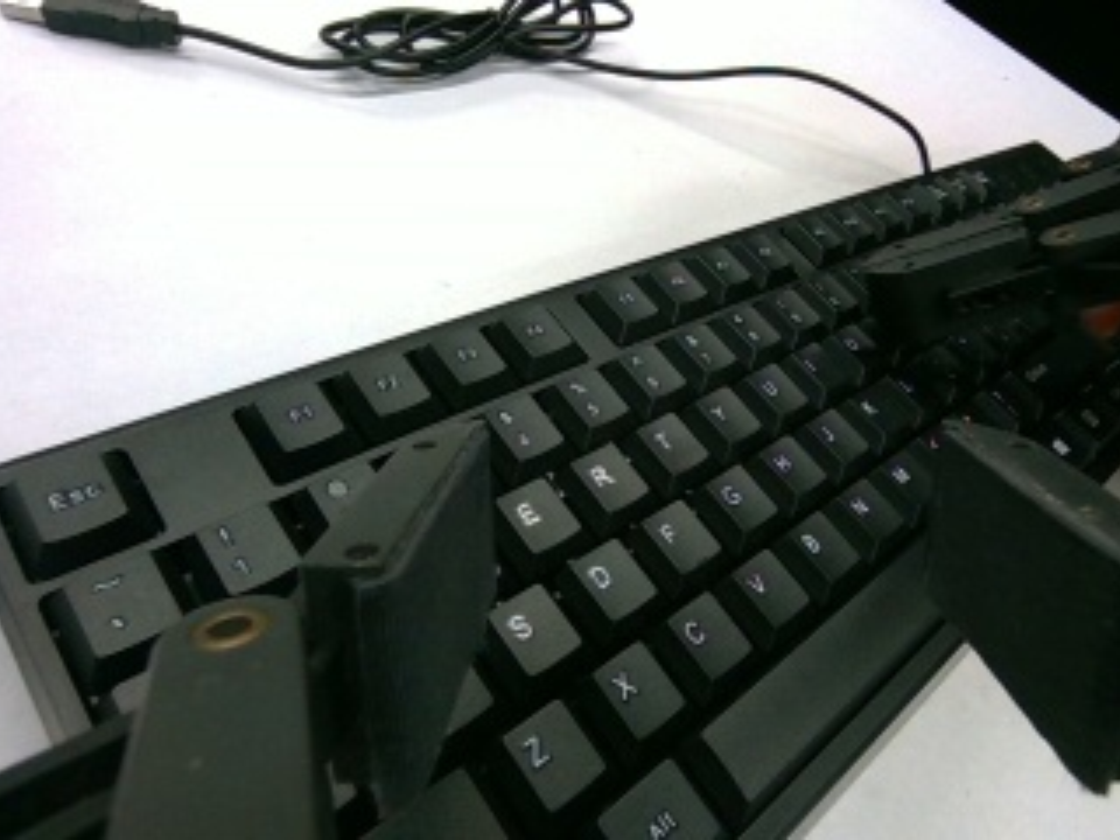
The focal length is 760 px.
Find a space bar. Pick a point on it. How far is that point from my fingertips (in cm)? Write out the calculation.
Where the fingertips would meet: at (715, 470), depth: about 11.4 cm
Space bar: at (778, 726), depth: about 14.2 cm
Forward = object depth - fingertip depth = 14.2 - 11.4 = 2.8 cm
Right of the fingertips: about 1.4 cm
Down from the fingertips: about 5.0 cm
Total distance = sqrt(forward^2 + right^2 + down^2) = sqrt(2.8^2 + 1.4^2 + 5.0^2) = 5.9 cm
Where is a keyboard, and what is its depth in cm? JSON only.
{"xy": [715, 631], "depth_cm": 14.8}
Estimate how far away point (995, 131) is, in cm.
42.1
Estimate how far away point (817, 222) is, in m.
0.253
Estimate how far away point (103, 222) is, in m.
0.190
